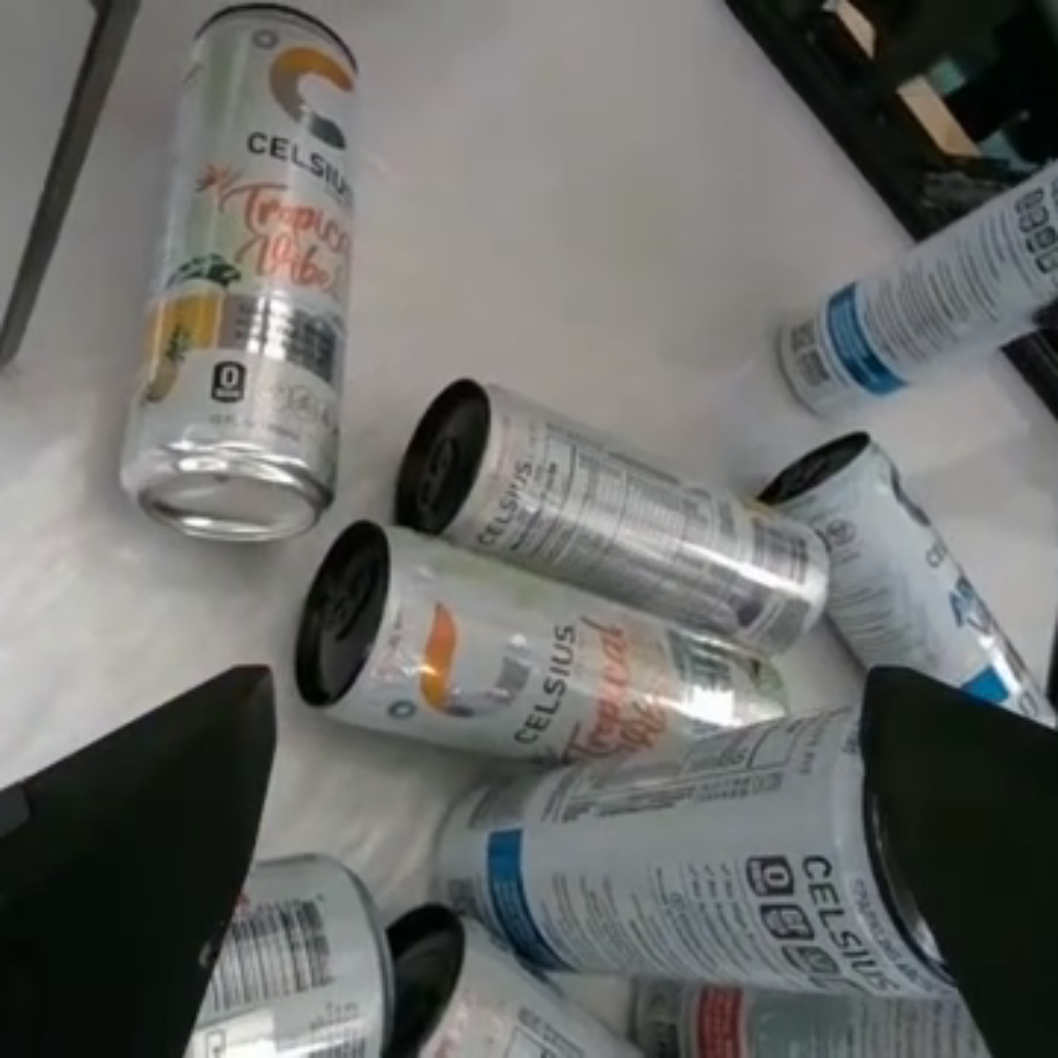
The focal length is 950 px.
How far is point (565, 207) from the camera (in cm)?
42.7
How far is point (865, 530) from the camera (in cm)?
39.1
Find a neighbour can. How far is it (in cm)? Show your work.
Pixel: (462, 656)
Endpoints: (509, 756), (567, 590)
Size in pixels = sqrt((567 - 509)^2 + (756 - 590)^2) = 176 px
Actual size ≈ 5.2 cm
Depth = focal length * actual size / size in pixels = 950 * 5.2 / 176 = 28.1 cm
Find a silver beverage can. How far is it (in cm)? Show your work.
Pixel: (947, 307)
Endpoints: (940, 233), (1004, 341)
Size in pixels = sqrt((1004 - 940)^2 + (341 - 233)^2) = 126 px
Actual size ≈ 5.4 cm
Depth = focal length * actual size / size in pixels = 950 * 5.4 / 126 = 40.7 cm
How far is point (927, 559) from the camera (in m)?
0.394
